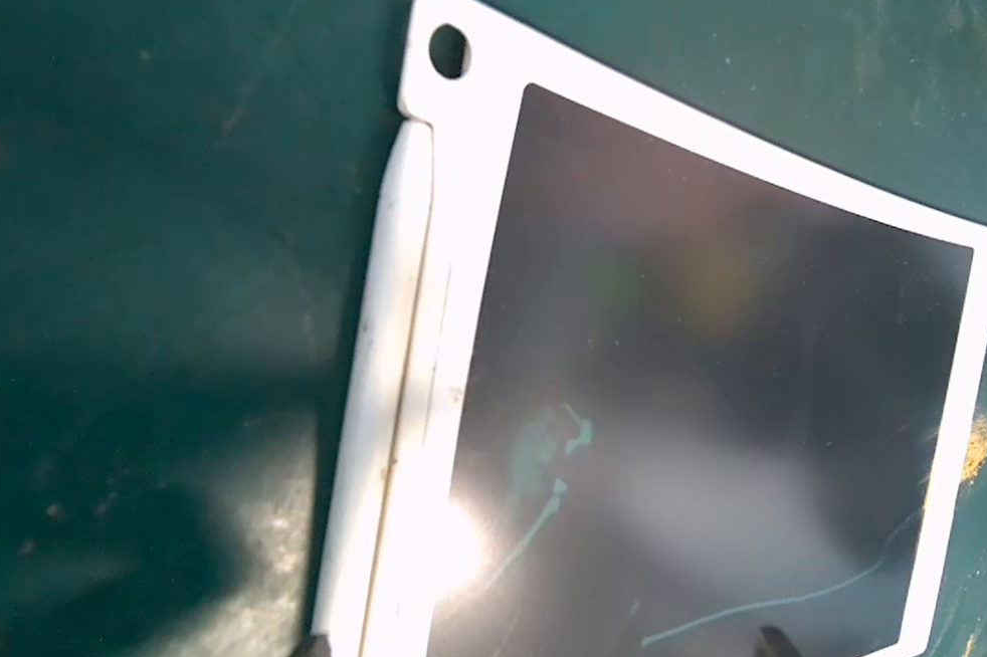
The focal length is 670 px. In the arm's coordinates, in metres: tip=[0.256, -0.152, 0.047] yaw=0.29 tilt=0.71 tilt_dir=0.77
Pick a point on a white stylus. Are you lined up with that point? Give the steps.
White stylus: pixel (387, 357)
Spot straight below the gripper: (431, 537)
Error right in the image ≈ -0.007 m
Error up in the image ≈ 0.032 m
Image right, in the arm's axes = (cos(yaw), sin(yaw)) = (cos(0.29), sin(0.29)) = (0.958, 0.286)
Image up, in the arm's axes = (-sin(yaw), cos(yaw)) = (-0.286, 0.958)
Move = error right × image right + error up × image up = -0.007 × (0.958, 0.286) + 0.032 × (-0.286, 0.958) = (-0.016, 0.029) m
Goal = tip + move = (0.256, -0.152) + (-0.016, 0.029) = (0.240, -0.123) m
Length of the move = √((-0.016)² + 0.029²) = 0.033 m
Lined up (within 0.02 m)? 0.033 ≥ 0.02, so no
